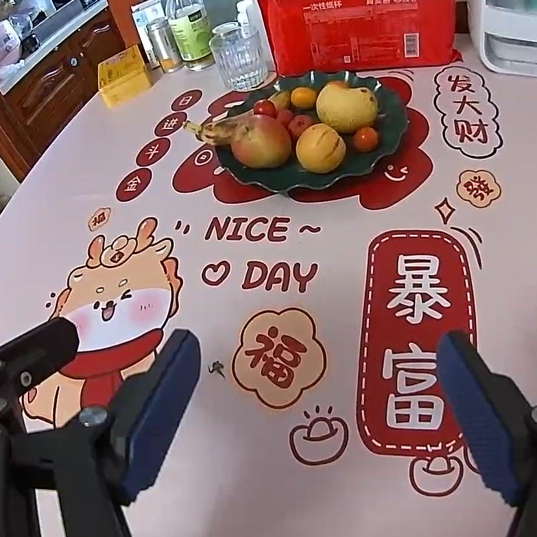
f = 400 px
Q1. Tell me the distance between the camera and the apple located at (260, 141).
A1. I'd say 0.417 m.

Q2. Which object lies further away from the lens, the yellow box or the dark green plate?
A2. The yellow box.

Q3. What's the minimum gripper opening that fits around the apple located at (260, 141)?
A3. That'd be about 0.068 m.

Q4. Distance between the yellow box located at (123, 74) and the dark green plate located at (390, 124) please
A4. ~0.529 m

